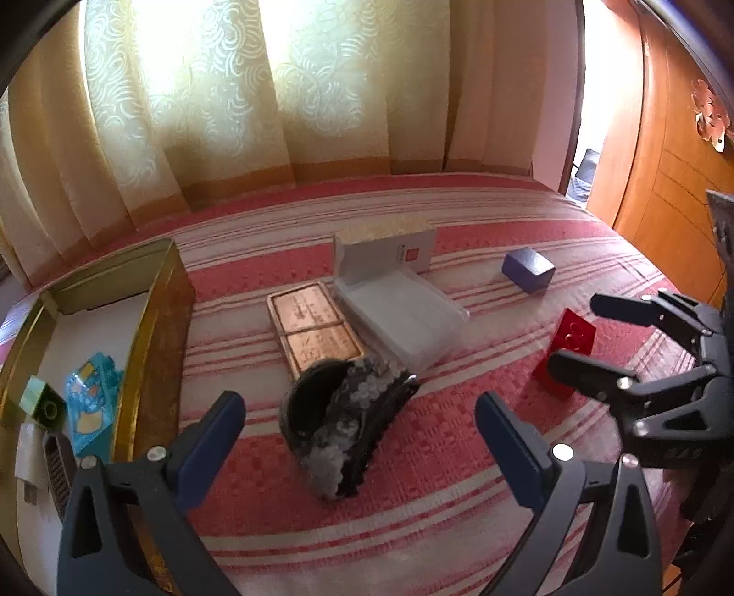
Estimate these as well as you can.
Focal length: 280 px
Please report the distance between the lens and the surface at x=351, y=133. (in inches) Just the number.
13.4
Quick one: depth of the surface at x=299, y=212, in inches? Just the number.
12.4
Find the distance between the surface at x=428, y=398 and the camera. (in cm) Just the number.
14.7
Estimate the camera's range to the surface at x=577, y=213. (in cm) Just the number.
37.5
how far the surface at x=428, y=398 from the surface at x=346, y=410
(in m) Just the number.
0.056
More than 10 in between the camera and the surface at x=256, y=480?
No
